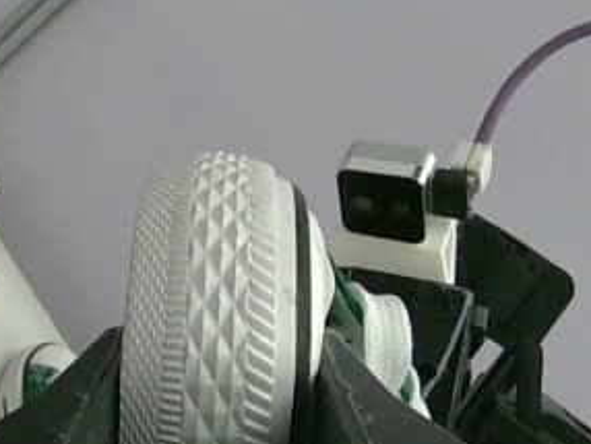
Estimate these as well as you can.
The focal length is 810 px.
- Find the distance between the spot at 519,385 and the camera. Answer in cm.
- Roughly 42.6 cm from the viewpoint.
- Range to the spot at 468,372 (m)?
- Looks like 0.405 m.
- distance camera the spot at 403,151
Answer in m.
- Its depth is about 0.381 m.
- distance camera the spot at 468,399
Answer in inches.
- 16.4 in, roughly.
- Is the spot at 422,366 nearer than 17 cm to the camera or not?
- nope
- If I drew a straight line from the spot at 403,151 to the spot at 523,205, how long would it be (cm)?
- 45.4 cm or so.
